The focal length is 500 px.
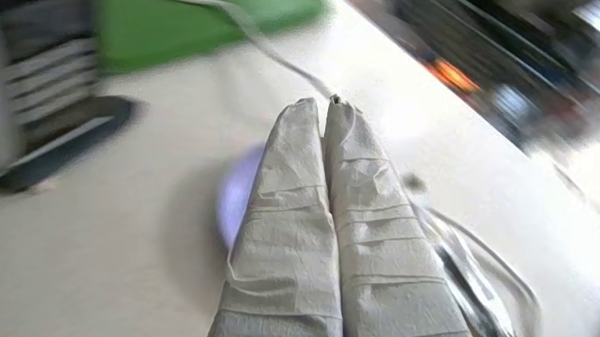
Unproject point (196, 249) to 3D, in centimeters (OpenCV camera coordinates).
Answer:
(-10.8, 8.4, 52.1)

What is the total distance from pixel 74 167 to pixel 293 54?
13.03 inches

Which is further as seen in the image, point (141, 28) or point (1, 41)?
point (141, 28)

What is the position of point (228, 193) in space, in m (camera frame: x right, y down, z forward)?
(-0.080, 0.027, 0.555)

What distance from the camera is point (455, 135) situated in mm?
710

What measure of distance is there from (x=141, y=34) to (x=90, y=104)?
19.4 centimetres

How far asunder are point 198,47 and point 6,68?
313 millimetres

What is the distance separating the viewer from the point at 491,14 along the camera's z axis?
1066 mm

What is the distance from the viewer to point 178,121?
0.597m

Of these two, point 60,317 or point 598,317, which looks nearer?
point 60,317

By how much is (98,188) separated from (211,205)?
121 millimetres

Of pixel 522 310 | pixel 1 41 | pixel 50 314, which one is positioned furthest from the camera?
pixel 522 310

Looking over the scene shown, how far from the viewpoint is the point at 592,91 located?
3.368ft

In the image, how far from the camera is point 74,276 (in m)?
0.466

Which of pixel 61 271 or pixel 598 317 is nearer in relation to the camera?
pixel 61 271

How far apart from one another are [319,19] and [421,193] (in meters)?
0.303

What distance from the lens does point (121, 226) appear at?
1.674ft

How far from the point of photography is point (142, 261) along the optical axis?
49.6 cm

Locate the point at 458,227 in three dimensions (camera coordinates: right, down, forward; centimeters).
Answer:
(19.2, 7.2, 63.1)

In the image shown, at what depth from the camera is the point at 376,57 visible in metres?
0.744

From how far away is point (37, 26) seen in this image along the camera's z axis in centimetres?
35.2

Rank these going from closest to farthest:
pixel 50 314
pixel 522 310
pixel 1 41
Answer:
pixel 1 41 < pixel 50 314 < pixel 522 310

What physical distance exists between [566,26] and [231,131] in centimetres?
74.7
